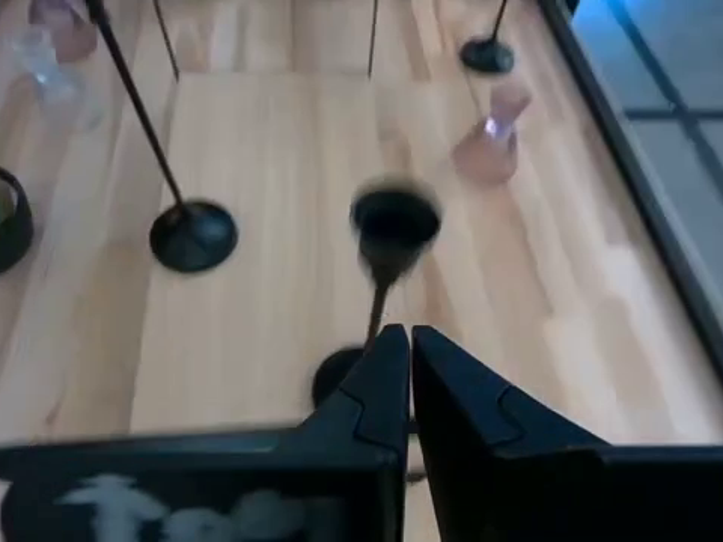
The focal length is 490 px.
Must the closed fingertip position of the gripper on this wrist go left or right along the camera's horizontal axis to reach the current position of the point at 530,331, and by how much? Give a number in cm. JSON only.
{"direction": "right", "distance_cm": 13.6}

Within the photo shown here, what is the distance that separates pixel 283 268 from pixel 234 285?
4.1 centimetres

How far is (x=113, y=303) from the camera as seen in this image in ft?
1.365

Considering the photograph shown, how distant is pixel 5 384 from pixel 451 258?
38.0 centimetres

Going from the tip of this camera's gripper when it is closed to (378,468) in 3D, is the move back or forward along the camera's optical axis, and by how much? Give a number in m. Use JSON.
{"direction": "back", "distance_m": 0.073}

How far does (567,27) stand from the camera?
0.658 meters

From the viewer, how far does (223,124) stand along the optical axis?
0.479 metres

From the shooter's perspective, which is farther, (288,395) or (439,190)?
(439,190)

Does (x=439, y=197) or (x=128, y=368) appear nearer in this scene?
(x=128, y=368)

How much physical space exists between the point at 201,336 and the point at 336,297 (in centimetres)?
10.5

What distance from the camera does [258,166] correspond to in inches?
17.92

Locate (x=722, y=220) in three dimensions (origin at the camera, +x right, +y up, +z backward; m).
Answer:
(1.336, 0.187, -1.795)

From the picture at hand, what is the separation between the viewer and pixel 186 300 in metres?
0.376

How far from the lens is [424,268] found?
0.454m

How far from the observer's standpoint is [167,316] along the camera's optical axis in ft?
1.206

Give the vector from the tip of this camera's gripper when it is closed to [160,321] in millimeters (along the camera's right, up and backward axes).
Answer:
(-160, -19, -256)

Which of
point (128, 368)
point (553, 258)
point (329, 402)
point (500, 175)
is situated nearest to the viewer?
point (329, 402)

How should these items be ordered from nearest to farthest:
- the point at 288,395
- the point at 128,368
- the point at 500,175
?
1. the point at 288,395
2. the point at 128,368
3. the point at 500,175

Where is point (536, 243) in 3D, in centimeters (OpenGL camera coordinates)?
(17.1, 2.7, -47.9)

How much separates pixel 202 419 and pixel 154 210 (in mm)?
226

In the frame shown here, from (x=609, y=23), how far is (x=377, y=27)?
2.317 metres

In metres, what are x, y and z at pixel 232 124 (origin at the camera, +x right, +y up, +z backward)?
(-0.125, 0.143, -0.480)

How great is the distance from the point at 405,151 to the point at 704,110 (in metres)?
2.213

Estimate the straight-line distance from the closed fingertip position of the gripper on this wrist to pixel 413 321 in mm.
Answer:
319

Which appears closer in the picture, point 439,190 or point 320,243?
point 320,243

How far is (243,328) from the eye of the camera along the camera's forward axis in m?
0.370

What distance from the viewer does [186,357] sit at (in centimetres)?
35.4
